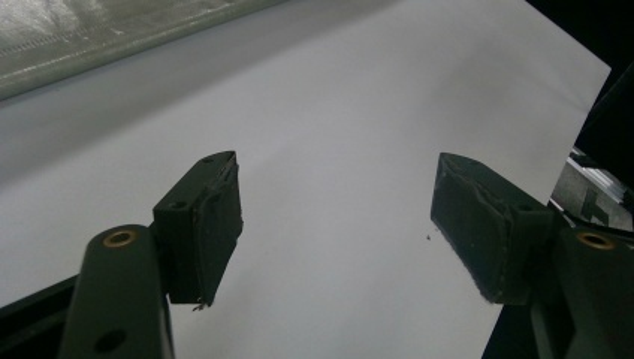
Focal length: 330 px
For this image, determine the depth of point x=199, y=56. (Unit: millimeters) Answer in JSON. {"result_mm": 223}
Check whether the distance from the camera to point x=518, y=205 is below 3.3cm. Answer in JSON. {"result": false}
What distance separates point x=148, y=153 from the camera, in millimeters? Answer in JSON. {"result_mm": 179}
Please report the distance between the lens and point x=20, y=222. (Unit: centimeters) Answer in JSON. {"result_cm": 14.5}
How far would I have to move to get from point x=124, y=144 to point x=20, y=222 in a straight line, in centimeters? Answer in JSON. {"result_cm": 5.7}
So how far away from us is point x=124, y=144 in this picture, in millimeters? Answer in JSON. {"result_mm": 177}
